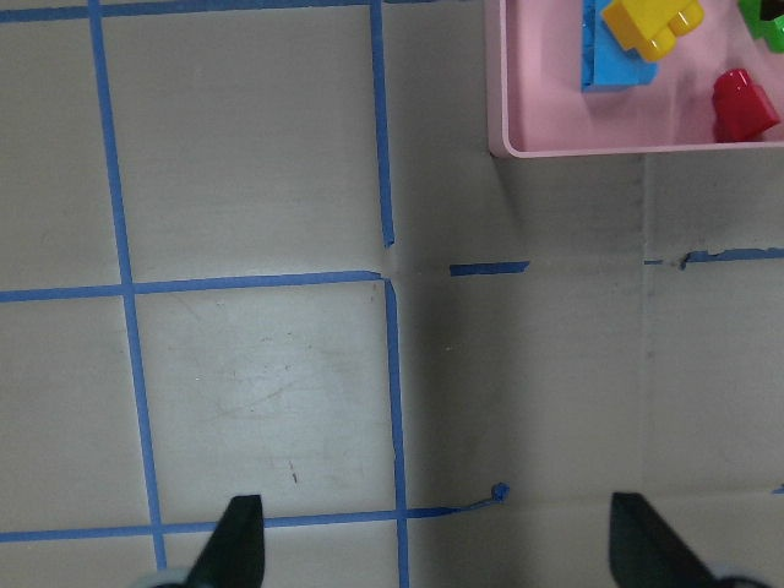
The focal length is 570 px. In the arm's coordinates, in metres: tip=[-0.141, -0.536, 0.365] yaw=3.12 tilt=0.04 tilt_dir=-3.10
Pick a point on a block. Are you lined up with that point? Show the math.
Block: at (646, 25)
Going straight down, the gripper lands at: (397, 314)
Offset right in the image ≈ 0.192 m
Offset up in the image ≈ 0.227 m
Image right, in the arm's axes = (cos(yaw), sin(yaw)) = (cos(3.12), sin(3.12)) = (-1.000, 0.022)
Image up, in the arm's axes = (-sin(yaw), cos(yaw)) = (-0.022, -1.000)
Move = offset right × image right + offset up × image up = 0.192 × (-1.000, 0.022) + 0.227 × (-0.022, -1.000) = (-0.197, -0.223) m
Target = tip + move = (-0.141, -0.536) + (-0.197, -0.223) = (-0.338, -0.759) m
Length of the move = √((-0.197)² + (-0.223)²) = 0.298 m
Lined up (within 0.02 m)? 0.298 ≥ 0.02, so no
